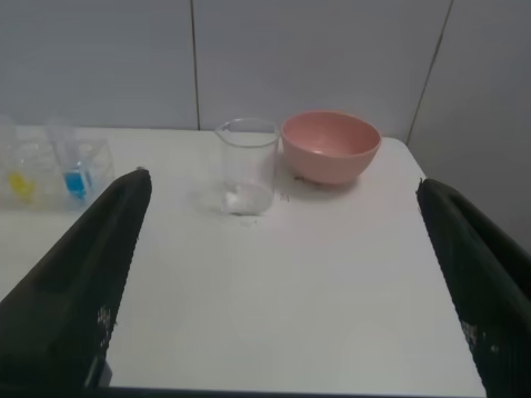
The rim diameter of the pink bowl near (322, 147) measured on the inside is 143 mm.
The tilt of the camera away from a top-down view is 53 deg.
